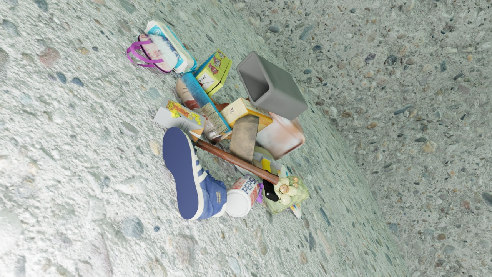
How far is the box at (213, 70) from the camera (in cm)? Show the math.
Edges: (202, 88), (231, 60)
Actual span ~ 14.0 cm
Span in pixels = sqrt((231 - 202)**2 + (88 - 60)**2) = 40 px
Focal length ~ 350 px
Depth = focal length * actual span / span in pixels = 350 * 14.0 / 40 = 122.5 cm
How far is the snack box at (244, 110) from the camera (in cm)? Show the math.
Edges: (231, 127), (260, 108)
Actual span ~ 12.0 cm
Span in pixels = sqrt((260 - 231)**2 + (127 - 108)**2) = 35 px
Depth = focal length * actual span / span in pixels = 350 * 12.0 / 35 = 120.0 cm
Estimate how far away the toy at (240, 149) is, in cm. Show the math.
Edges: (249, 138), (249, 163)
Actual span ~ 8.3 cm
Span in pixels = 163 - 138 = 25 px
Depth = focal length * actual span / span in pixels = 350 * 8.3 / 25 = 116.2 cm
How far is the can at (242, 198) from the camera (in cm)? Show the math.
Edges: (252, 177), (230, 215)
Actual span ~ 12.3 cm
Span in pixels = sqrt((252 - 230)**2 + (215 - 177)**2) = 44 px
Depth = focal length * actual span / span in pixels = 350 * 12.3 / 44 = 97.8 cm
